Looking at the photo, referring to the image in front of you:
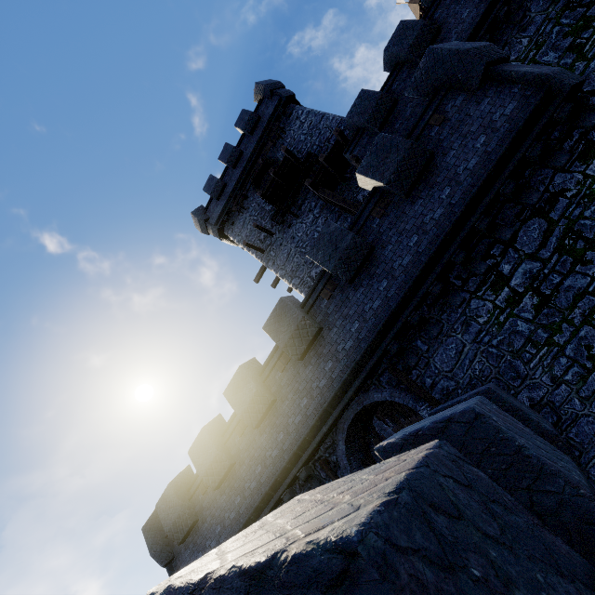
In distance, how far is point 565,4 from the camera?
1008 cm

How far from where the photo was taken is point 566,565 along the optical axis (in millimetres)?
1367

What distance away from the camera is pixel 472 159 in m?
7.89

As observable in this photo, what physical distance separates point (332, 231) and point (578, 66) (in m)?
9.56

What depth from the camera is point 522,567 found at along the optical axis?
3.84 ft

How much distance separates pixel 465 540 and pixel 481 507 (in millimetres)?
385

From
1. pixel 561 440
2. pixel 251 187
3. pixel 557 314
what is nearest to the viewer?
pixel 561 440

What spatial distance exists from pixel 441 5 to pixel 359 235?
36.3 ft

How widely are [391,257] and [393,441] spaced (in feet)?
19.8

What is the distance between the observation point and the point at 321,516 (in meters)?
1.32

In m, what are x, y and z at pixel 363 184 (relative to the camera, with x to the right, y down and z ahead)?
(2.23, -3.79, 9.99)

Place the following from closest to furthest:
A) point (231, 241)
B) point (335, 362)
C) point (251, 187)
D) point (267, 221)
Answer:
point (335, 362)
point (267, 221)
point (251, 187)
point (231, 241)

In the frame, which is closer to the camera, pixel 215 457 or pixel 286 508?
pixel 286 508

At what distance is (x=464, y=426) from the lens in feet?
10.8

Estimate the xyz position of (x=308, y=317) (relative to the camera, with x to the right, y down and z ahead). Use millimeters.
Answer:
(349, 652, 9711)

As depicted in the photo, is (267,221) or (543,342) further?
(267,221)

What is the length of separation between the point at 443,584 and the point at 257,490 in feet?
36.1

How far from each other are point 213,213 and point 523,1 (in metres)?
18.8

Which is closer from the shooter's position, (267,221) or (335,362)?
(335,362)

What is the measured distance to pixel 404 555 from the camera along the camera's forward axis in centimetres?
91

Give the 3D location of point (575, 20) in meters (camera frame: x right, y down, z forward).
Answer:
(9.20, -9.14, 9.83)

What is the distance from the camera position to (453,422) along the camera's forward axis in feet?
11.0

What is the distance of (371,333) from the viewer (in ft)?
28.6
